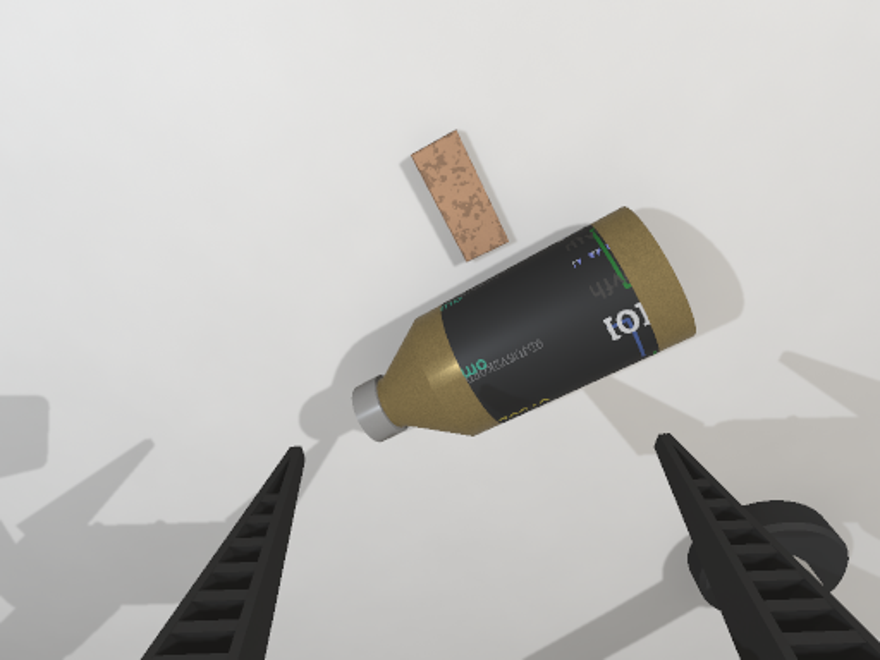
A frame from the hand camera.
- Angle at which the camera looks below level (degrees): 63°
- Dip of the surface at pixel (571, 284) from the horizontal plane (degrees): 47°
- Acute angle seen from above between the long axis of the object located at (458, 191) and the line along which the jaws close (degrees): 64°
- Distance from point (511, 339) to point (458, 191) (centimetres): 7.2 centimeters
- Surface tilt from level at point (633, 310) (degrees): 11°
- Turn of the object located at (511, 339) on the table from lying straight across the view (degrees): 31°
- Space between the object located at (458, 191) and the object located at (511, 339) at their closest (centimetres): 1.2 centimeters
